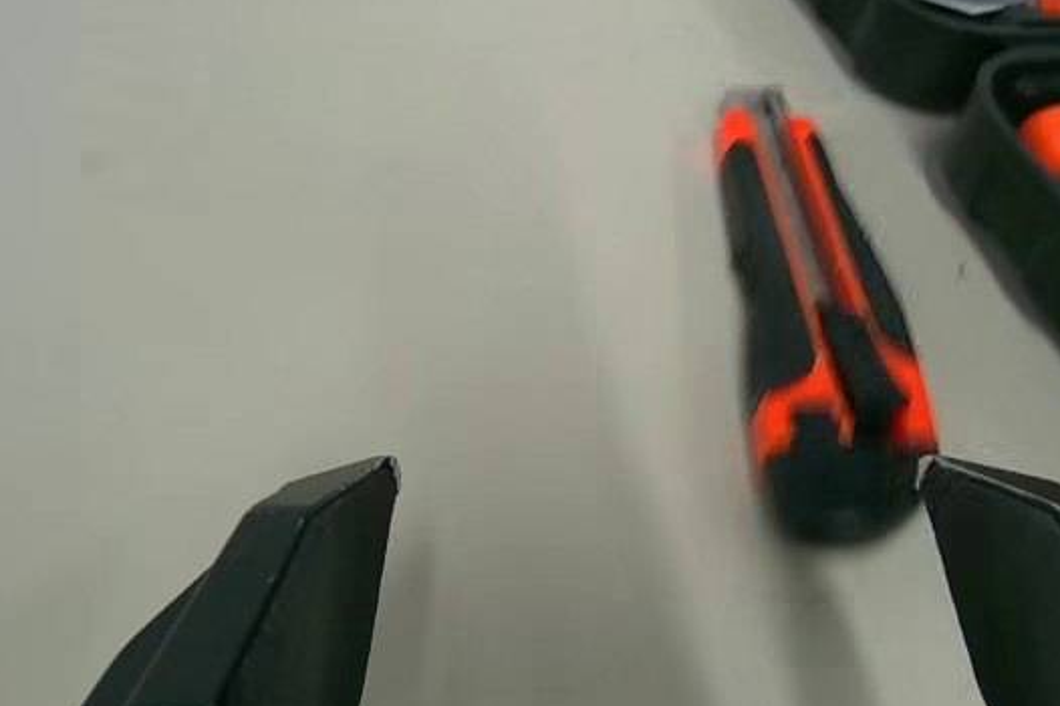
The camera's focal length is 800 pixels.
Tell me how wide the utility knife near <823, 343> is. (in cm) Roughly is fine. Approximately 3 centimetres.
